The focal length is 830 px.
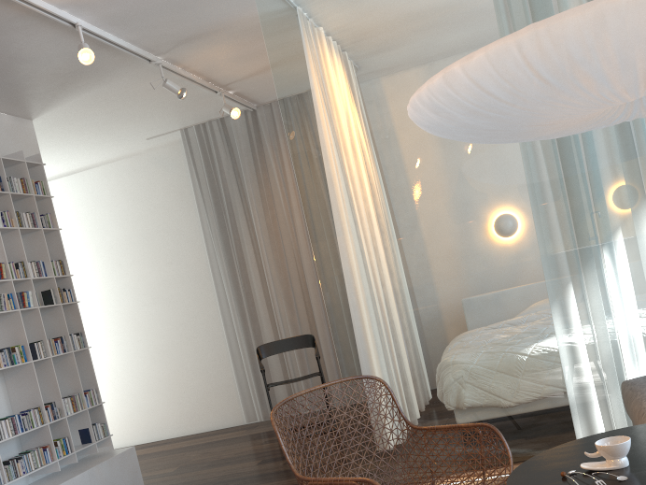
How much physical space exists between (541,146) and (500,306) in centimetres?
77

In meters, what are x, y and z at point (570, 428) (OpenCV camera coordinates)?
(1.20, 0.89, 3.92)

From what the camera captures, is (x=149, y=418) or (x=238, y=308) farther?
(x=149, y=418)

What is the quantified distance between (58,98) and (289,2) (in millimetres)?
2287

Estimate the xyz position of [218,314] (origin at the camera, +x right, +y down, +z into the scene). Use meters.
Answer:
(-1.00, 0.69, 7.86)

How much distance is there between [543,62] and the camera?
88.3 inches

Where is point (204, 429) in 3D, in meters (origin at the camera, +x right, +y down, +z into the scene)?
(-1.16, 1.82, 7.91)

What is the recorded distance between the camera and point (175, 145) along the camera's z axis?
796cm

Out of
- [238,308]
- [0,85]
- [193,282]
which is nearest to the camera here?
[0,85]

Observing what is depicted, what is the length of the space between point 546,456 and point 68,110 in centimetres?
480

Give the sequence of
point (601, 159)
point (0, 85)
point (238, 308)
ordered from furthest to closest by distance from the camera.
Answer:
point (238, 308), point (0, 85), point (601, 159)

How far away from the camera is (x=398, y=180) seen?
13.5 ft

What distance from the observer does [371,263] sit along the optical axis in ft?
13.6

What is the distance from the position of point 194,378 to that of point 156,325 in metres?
0.64

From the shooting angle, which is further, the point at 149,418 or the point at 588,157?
the point at 149,418

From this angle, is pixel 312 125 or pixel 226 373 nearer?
pixel 312 125

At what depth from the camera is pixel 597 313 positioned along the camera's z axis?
390 cm

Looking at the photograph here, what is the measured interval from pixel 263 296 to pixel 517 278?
147 inches

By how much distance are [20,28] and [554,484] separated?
3.67 meters

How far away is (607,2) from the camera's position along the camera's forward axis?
2.11m

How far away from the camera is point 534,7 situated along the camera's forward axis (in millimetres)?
3975

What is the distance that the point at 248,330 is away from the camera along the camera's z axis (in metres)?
7.40

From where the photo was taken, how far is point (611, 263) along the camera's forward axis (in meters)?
3.88
